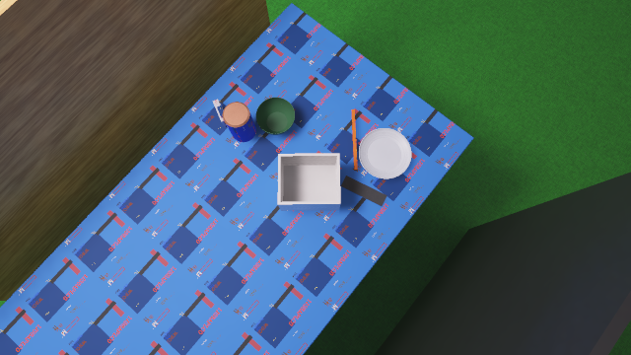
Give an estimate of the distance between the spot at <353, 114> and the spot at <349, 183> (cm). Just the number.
18.7
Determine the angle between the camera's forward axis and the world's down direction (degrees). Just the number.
13
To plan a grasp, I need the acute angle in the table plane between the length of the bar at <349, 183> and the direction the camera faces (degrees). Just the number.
62
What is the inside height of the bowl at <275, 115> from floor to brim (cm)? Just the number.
4.6
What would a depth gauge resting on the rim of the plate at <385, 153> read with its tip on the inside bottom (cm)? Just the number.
1.1
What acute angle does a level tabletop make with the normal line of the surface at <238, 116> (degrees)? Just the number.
90
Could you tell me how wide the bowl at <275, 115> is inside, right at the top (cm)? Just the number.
9.8
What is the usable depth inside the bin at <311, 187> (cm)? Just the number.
8.8
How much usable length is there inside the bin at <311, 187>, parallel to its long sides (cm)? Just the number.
13.5
